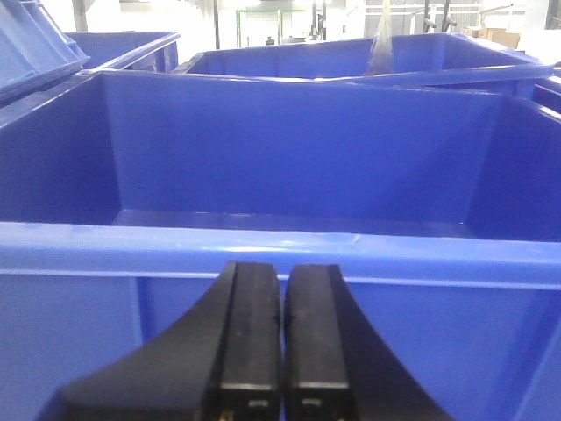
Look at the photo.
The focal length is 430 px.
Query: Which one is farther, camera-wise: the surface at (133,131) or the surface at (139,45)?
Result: The surface at (139,45) is the more distant one.
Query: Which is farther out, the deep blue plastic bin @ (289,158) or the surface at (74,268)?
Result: the deep blue plastic bin @ (289,158)
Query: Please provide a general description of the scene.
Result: Several large blue containers stand close together, with a wide one directly in front of the camera and others beside and behind it. A dark gripper extends upwards from the bottom edge of the image. The background is bright, with upright posts and some equipment partly visible.
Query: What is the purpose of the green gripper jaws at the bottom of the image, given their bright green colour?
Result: The jaws are black, not green.
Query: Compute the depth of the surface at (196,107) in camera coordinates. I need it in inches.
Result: Somewhere near 19.3 inches.
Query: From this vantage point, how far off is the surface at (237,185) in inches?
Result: Its depth is about 20.6 inches.
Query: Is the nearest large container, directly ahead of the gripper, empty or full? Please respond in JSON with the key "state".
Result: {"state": "empty"}
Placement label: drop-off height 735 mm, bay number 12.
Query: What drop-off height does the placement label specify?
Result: 735 mm
